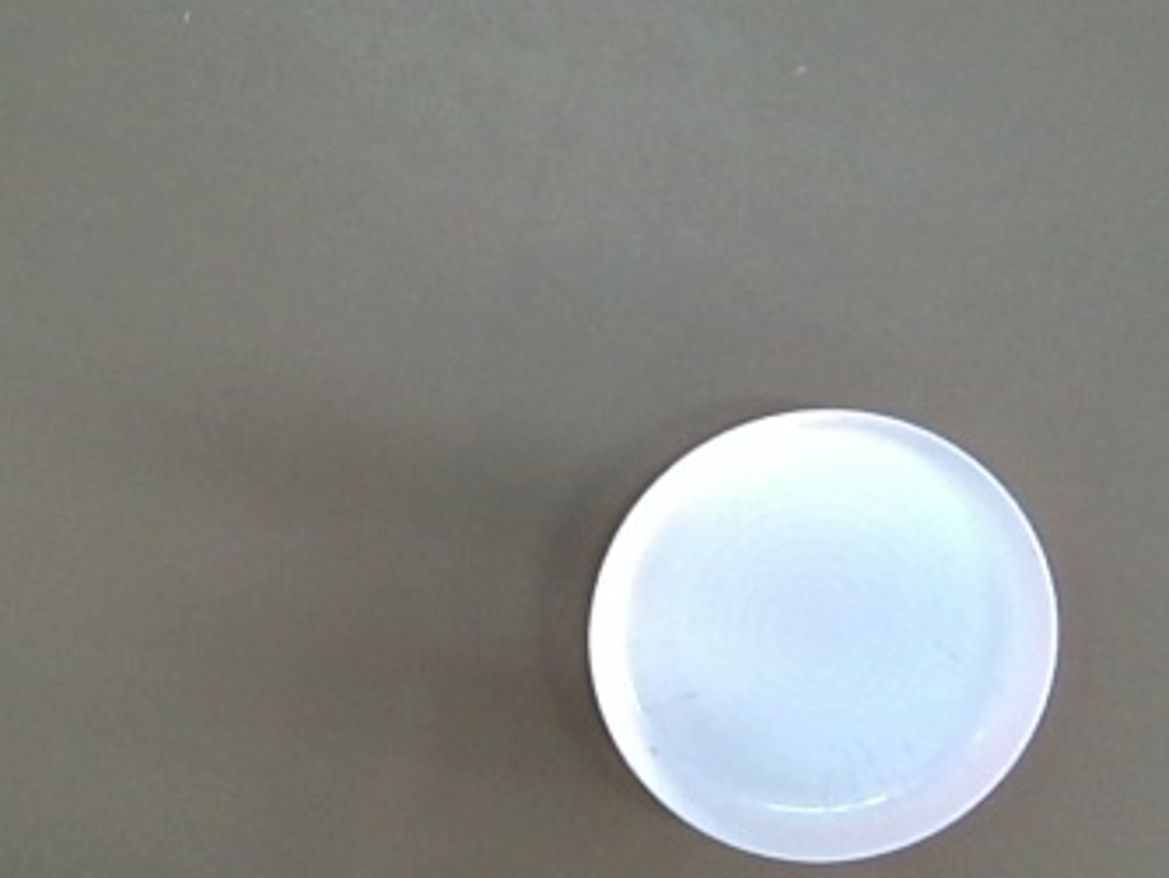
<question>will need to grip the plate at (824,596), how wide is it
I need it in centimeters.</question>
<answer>Something like 18.6 centimeters.</answer>
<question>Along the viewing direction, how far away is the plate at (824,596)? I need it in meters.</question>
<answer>It's roughly 0.550 meters from the lens.</answer>
